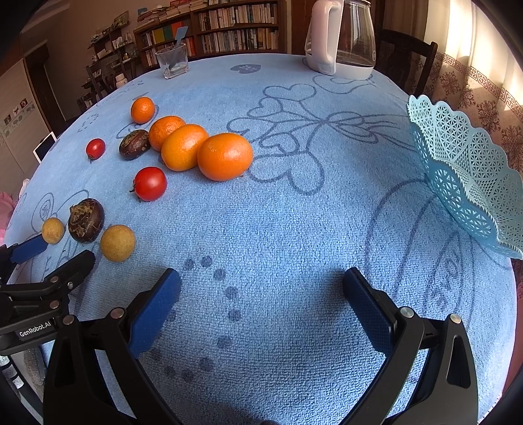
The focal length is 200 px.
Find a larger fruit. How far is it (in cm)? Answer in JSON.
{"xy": [226, 154], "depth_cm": 13.3}
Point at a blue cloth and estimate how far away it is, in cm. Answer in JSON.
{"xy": [262, 337], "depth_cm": 8.8}
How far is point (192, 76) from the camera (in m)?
0.325
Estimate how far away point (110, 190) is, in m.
0.158
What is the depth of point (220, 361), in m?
0.080
